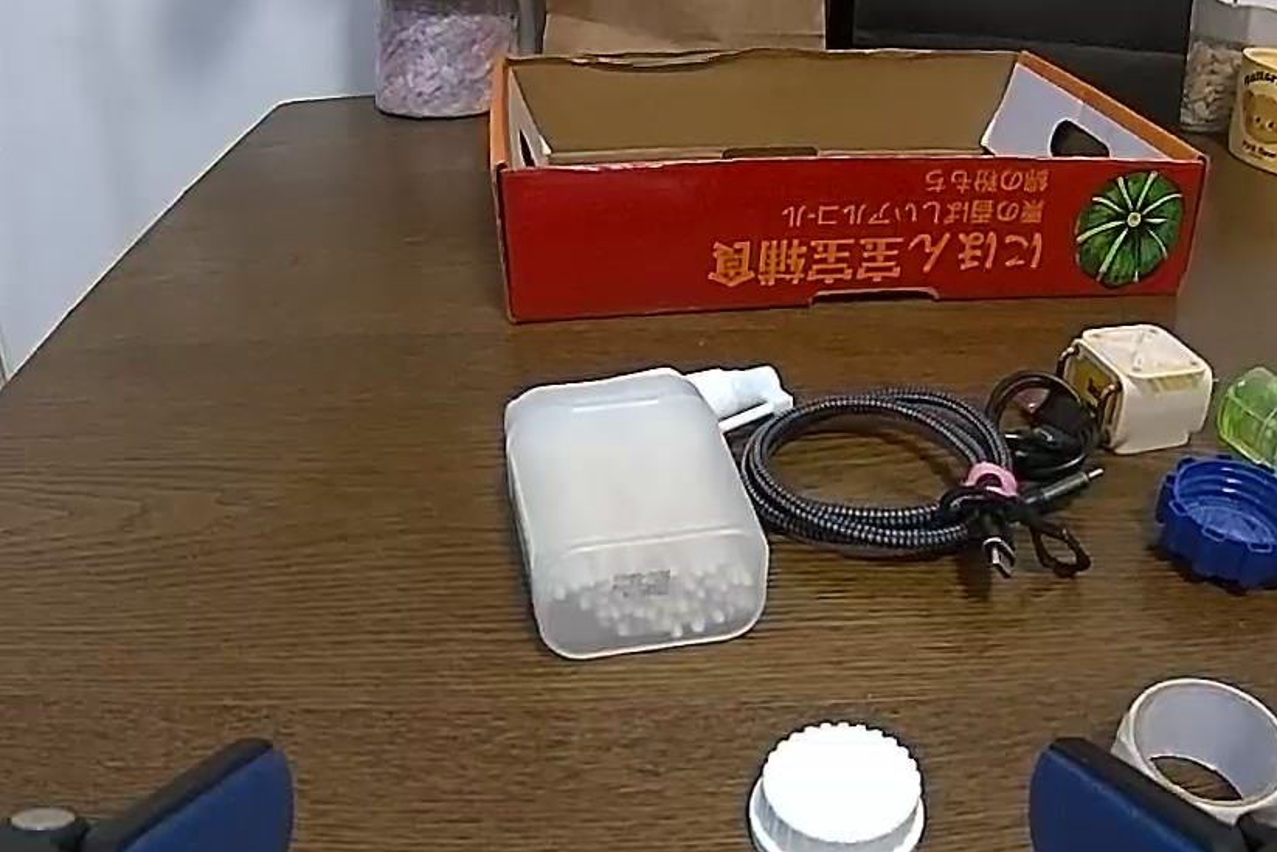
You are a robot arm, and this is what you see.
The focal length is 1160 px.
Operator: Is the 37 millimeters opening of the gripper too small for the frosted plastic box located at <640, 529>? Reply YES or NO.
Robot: YES
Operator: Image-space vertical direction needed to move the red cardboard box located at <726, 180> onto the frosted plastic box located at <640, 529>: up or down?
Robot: Down
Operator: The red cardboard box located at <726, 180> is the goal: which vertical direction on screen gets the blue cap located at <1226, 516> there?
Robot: Up
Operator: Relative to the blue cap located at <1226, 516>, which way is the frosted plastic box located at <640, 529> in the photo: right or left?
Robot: Left
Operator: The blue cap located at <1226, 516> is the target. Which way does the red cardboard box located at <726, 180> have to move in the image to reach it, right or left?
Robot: Right
